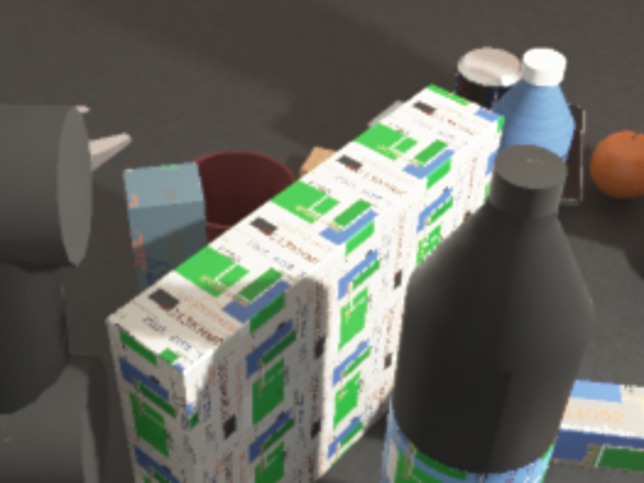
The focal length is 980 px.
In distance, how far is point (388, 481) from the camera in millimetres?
538

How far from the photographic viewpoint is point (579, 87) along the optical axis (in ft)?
3.387

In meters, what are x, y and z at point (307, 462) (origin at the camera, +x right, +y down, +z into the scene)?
(-0.010, 0.143, 0.629)

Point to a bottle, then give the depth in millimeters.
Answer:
(478, 393), 442 millimeters

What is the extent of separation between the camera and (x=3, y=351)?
1.491 ft

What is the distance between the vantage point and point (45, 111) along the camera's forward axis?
0.436 meters

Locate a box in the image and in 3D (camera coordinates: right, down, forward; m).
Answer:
[287, 332], at (-0.018, 0.049, 0.523)

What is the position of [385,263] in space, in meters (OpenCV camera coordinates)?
(0.038, 0.013, 0.584)

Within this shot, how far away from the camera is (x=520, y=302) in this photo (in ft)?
1.386

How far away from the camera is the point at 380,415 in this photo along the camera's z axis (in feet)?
2.291

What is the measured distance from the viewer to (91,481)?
0.491 metres

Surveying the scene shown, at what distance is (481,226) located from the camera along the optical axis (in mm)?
425
